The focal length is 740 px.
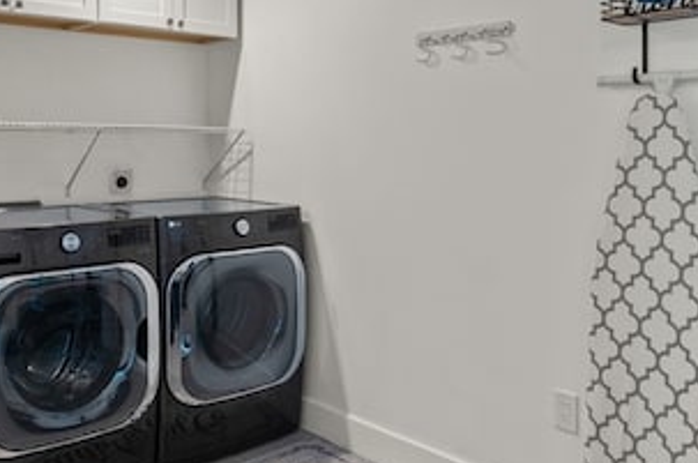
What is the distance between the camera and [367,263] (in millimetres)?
3144

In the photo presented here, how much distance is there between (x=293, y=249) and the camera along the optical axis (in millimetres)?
3298

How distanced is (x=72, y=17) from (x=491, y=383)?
2.21 metres

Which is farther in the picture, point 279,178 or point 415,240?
point 279,178

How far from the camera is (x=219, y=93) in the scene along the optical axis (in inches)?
150

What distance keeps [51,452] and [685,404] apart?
79.1 inches

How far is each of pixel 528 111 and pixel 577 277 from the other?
1.86ft

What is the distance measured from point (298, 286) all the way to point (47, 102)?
4.69ft

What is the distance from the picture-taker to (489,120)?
8.72 ft

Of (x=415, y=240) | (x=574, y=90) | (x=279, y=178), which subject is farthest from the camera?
(x=279, y=178)

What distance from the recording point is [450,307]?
286 centimetres

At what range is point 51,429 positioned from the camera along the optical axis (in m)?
2.58

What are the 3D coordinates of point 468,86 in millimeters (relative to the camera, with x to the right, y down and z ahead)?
(432, -535, 2703)

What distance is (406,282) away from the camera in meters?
3.00

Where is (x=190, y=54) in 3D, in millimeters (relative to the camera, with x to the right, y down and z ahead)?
(-846, -942, 3784)

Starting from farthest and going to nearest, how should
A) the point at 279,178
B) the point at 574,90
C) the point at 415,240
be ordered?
the point at 279,178 > the point at 415,240 > the point at 574,90

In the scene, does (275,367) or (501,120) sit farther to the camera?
(275,367)

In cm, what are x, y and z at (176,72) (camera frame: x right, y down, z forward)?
(-91, -83, 373)

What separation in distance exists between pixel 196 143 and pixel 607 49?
7.21 ft

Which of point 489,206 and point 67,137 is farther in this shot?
point 67,137

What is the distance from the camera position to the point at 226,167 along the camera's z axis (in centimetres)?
380

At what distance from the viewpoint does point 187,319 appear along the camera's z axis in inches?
116

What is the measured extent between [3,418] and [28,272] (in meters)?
0.48
